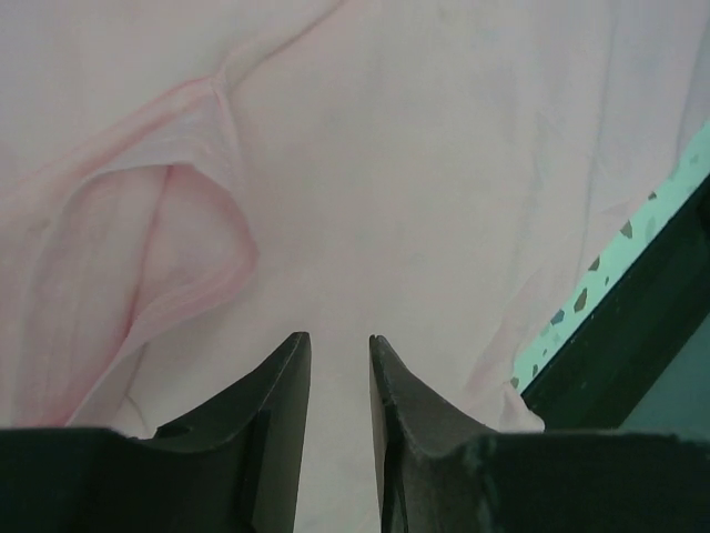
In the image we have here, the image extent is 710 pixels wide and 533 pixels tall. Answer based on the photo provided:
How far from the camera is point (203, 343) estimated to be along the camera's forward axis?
0.208m

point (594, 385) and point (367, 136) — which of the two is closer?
point (367, 136)

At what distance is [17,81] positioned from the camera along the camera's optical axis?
15.8 centimetres

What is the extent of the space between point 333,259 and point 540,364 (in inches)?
7.35

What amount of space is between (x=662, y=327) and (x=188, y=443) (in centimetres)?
41.5

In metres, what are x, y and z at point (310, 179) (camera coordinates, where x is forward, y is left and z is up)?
(0.213, 0.026, 0.045)

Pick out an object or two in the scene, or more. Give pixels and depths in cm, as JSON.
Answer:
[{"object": "light pink cotton t-shirt", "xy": [444, 167], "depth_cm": 24.5}]

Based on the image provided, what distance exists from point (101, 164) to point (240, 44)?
7.8 cm

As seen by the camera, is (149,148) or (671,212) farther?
(671,212)

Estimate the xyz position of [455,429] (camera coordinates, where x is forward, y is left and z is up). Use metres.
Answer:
(0.071, -0.015, -0.026)

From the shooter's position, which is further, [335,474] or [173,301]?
[335,474]

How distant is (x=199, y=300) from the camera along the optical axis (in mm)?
203

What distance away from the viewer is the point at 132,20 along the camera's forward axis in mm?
169

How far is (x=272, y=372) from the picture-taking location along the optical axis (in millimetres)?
104

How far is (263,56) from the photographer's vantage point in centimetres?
19.2

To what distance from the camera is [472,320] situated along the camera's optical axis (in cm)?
27.8

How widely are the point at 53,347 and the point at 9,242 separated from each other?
1.81 inches

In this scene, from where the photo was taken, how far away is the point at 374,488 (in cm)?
27.2
